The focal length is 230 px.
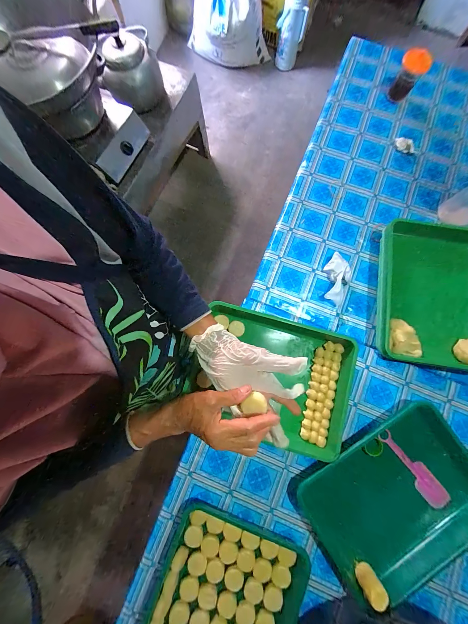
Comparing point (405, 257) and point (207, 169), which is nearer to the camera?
point (405, 257)

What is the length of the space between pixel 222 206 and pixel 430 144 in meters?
1.101

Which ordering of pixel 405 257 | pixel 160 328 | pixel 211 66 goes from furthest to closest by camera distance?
pixel 211 66, pixel 405 257, pixel 160 328

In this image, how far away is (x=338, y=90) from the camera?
2.376 feet

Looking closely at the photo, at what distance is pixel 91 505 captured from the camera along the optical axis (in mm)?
1166

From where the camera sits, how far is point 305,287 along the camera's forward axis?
2.065 ft

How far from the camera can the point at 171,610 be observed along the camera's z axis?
0.462 metres

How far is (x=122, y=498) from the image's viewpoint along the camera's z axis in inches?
46.56

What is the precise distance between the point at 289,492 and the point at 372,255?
64.1 cm

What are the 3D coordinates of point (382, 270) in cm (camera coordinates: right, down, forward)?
(41.7, -11.7, 63.6)

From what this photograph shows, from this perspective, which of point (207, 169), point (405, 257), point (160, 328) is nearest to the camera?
point (160, 328)

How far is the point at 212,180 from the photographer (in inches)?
59.87

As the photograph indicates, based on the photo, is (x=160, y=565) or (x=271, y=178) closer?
(x=160, y=565)

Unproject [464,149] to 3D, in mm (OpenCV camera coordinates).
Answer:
(712, -503, 701)

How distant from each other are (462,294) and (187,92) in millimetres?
1364

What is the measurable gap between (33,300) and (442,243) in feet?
2.738

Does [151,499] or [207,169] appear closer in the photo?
[151,499]

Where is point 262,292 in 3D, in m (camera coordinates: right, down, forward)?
(0.078, -0.053, 0.628)

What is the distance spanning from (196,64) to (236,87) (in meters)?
0.529

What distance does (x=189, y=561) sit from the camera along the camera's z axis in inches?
18.57

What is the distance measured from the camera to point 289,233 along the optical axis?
65.6cm

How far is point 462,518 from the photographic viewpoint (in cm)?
48.3

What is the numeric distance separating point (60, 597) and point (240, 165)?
8.301 ft
